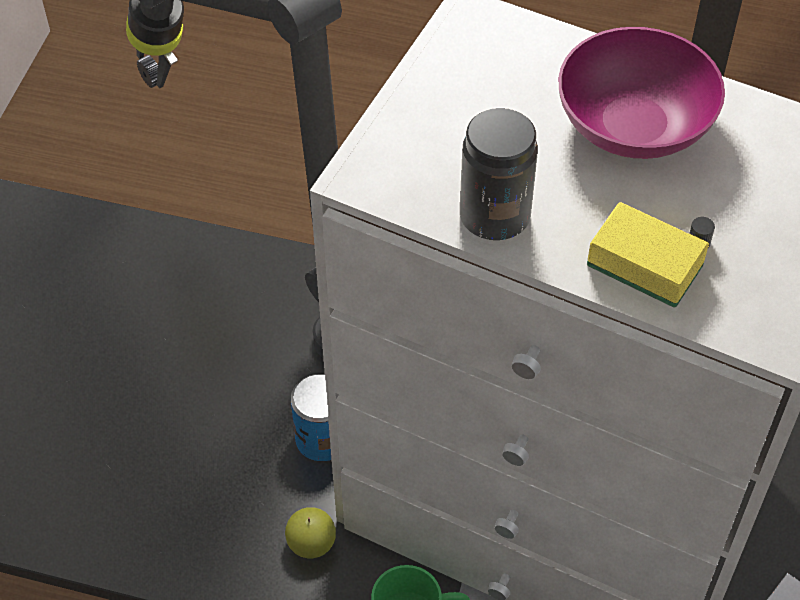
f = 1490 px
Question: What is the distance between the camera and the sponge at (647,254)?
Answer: 4.3 feet

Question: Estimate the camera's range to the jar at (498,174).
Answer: 4.2 feet

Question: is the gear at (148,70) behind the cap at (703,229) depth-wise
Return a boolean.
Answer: true

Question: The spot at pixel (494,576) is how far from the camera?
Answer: 6.0 feet

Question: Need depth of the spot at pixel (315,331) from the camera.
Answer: 6.8 feet

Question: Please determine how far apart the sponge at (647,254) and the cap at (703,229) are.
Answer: 0.2 feet

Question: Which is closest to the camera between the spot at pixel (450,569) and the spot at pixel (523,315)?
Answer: the spot at pixel (523,315)

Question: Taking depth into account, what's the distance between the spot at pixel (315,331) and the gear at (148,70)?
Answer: 1.4 feet

